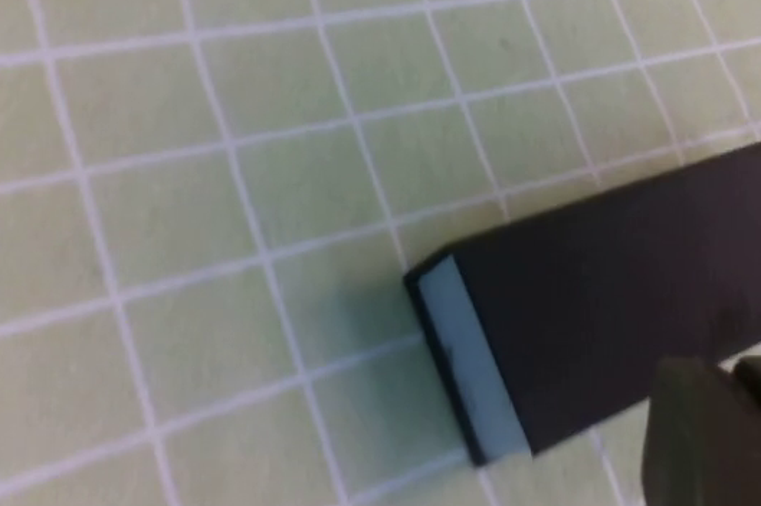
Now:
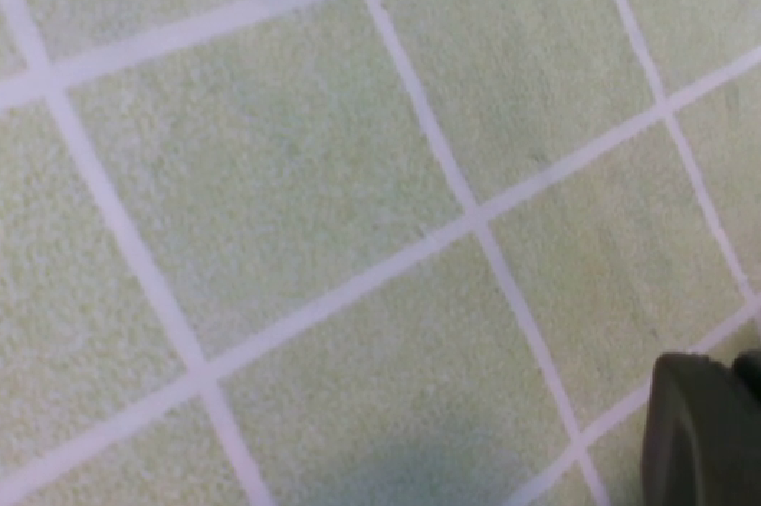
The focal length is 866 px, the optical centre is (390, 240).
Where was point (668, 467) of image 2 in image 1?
on the gripper
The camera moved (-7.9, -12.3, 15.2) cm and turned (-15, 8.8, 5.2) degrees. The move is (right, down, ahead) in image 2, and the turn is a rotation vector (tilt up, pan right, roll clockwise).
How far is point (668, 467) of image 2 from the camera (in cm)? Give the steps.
Same point in image 1: it moves with the camera, so can't triangulate
Depth by eye ≈ 10.4 cm
